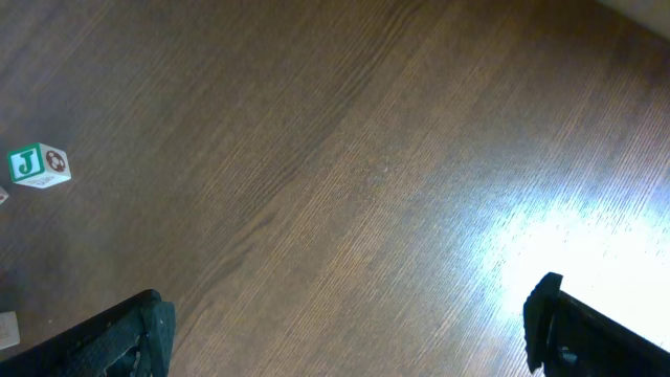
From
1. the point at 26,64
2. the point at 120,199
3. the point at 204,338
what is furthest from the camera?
the point at 26,64

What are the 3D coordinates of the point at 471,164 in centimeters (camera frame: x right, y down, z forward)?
(13.5, -2.2, 32.8)

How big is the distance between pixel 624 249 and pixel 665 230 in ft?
0.143

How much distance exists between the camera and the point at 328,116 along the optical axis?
33.8 cm

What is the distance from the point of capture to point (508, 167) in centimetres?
32.8

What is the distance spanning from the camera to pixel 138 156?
33.4 centimetres

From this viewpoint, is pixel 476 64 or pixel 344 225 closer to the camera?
pixel 344 225

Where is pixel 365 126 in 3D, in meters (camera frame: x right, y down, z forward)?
(0.033, -0.061, 0.336)

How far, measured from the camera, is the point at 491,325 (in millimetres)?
304

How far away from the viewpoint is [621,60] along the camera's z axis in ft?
1.130

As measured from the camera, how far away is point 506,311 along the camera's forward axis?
1.004ft

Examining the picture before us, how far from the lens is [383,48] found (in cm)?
34.9

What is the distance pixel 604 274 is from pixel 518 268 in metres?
0.079

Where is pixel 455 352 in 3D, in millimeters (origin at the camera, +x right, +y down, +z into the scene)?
(110, 147, 301)

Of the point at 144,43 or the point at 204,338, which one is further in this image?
the point at 144,43

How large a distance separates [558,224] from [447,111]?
15.0cm

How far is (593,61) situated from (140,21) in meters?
0.474

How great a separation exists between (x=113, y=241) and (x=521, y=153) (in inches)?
15.82

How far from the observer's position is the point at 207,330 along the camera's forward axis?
12.07 inches

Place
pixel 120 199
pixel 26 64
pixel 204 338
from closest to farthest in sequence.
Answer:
1. pixel 204 338
2. pixel 120 199
3. pixel 26 64

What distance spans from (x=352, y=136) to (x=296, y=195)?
3.11 inches

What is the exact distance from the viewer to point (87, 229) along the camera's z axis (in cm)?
32.3

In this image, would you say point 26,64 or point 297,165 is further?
point 26,64
